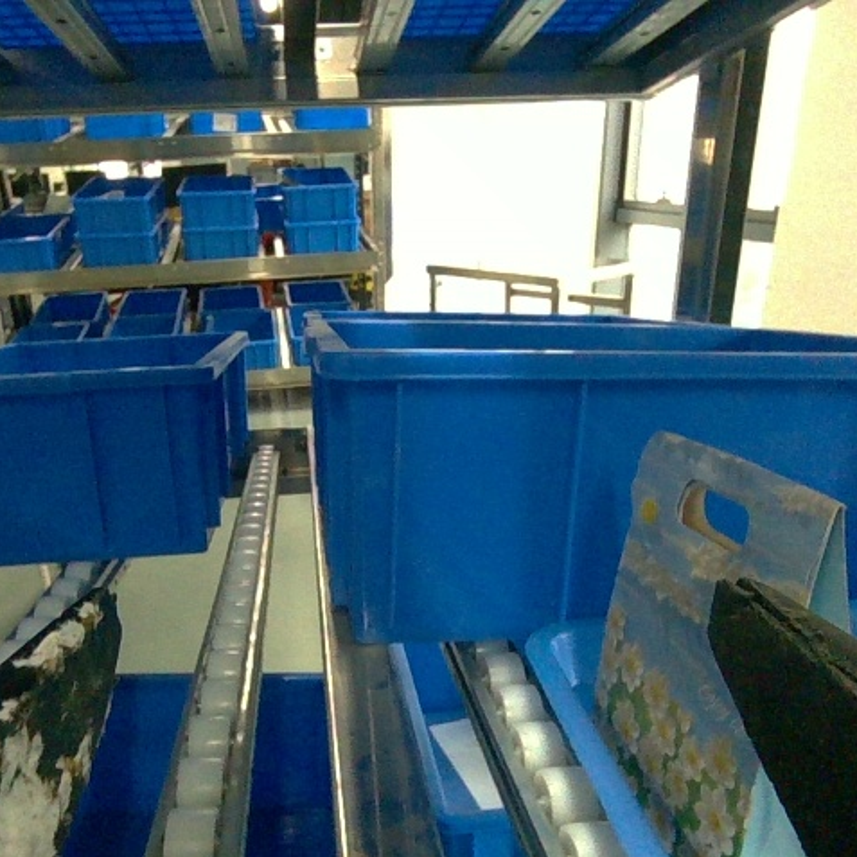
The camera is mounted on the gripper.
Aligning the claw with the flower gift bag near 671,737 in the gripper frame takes 11.8 cm to the right and 17.6 cm down.
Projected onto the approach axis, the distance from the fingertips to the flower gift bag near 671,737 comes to 11.2 cm.
